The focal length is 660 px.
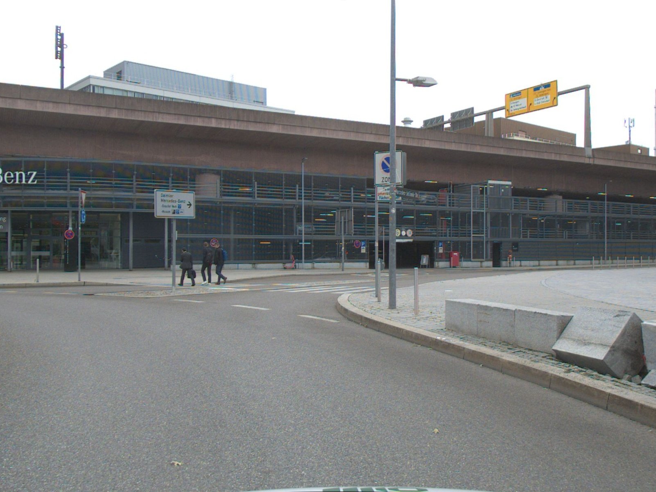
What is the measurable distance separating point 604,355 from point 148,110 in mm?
44394

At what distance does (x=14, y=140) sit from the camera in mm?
47452

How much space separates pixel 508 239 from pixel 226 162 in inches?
1077

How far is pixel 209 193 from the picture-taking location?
48606mm

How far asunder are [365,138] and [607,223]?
30.2 meters

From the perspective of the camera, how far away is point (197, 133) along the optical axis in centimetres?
5163

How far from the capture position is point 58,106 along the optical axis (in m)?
45.0

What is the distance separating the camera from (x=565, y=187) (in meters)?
74.1

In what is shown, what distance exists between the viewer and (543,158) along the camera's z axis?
6672cm

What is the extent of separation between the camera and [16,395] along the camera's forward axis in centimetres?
677

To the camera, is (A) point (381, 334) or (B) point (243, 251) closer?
(A) point (381, 334)

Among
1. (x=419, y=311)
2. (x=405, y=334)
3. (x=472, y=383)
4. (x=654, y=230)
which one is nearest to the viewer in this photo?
(x=472, y=383)

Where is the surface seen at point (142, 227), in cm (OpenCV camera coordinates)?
(-1392, -132, 5000)

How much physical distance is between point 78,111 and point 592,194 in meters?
57.7

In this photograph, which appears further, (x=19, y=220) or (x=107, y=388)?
(x=19, y=220)

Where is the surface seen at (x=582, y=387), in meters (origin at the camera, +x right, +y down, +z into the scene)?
(2.74, 1.45, 7.07)

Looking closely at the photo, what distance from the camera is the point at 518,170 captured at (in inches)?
2778

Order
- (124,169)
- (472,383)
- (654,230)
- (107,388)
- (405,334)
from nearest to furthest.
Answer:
(107,388) → (472,383) → (405,334) → (124,169) → (654,230)

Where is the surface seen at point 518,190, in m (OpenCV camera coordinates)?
(21.02, -5.83, 72.79)

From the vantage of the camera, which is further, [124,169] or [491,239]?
[491,239]

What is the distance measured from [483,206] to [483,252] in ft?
14.0

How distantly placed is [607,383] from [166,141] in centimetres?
4890

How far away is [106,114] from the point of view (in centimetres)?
4644
